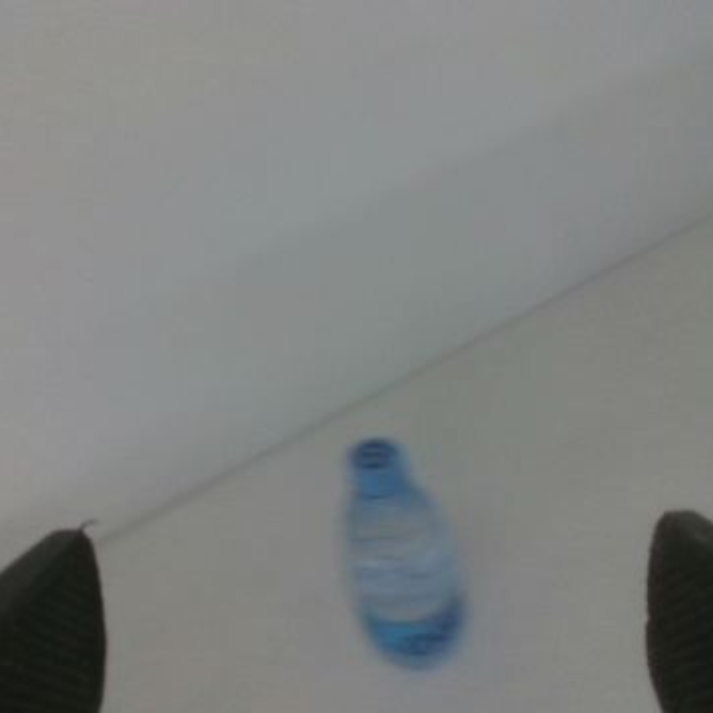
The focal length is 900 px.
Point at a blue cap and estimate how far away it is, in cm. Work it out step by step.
Pixel: (375, 458)
Edge pixels: (372, 438), (384, 496)
Apparent size = √((384 − 372)² + (496 − 438)²) = 59 px
Actual size ≈ 3.1 cm
Distance from the camera = focal length × actual size ÷ apparent size = 900 × 3.1 ÷ 59 = 47.3 cm
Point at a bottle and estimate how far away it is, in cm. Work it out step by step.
Pixel: (401, 553)
Edge pixels: (351, 562), (450, 543)
Apparent size = √((450 − 351)² + (562 − 543)²) = 101 px
Actual size ≈ 6.0 cm
Distance from the camera = focal length × actual size ÷ apparent size = 900 × 6.0 ÷ 101 = 53.5 cm
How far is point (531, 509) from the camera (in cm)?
64.6
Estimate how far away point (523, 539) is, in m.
0.63
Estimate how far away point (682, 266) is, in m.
0.82
